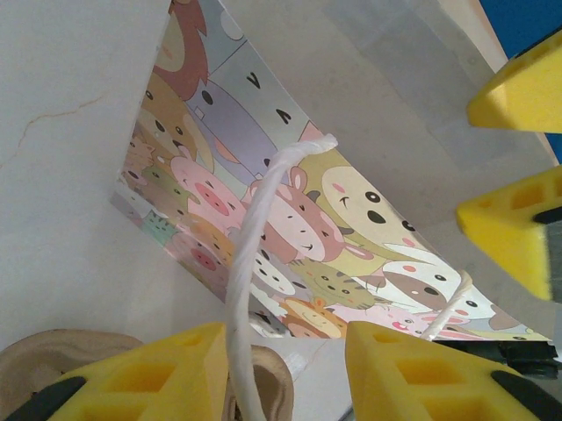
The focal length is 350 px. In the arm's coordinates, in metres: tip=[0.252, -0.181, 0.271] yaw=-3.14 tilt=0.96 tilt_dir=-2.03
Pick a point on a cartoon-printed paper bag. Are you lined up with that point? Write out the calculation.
Cartoon-printed paper bag: pixel (340, 259)
Spot straight below the gripper: (129, 343)
Error right in the image ≈ 0.064 m
Error up in the image ≈ 0.039 m
Image right, in the arm's axes = (cos(yaw), sin(yaw)) = (cos(-3.14), sin(-3.14)) = (-1.000, -0.002)
Image up, in the arm's axes = (-sin(yaw), cos(yaw)) = (0.002, -1.000)
Move = error right · image right + error up · image up = 0.064 · (-1.000, -0.002) + 0.039 · (0.002, -1.000) = (-0.064, -0.039) m
New position = tip + move = (0.252, -0.181) + (-0.064, -0.039) = (0.188, -0.220) m
Length of the move = √((-0.064)² + (-0.039)²) = 0.075 m
Lined up (within 0.02 m)? 0.075 ≥ 0.02, so no
